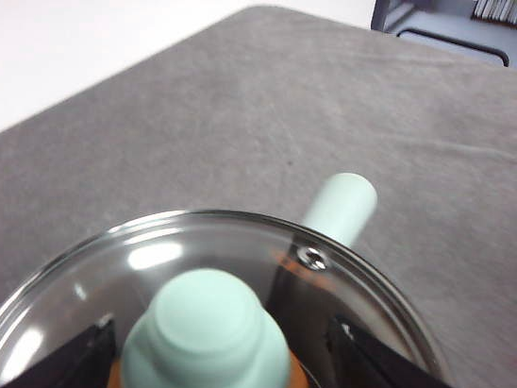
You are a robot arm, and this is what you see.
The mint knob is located 2.0 cm from the end effector's fingertips.
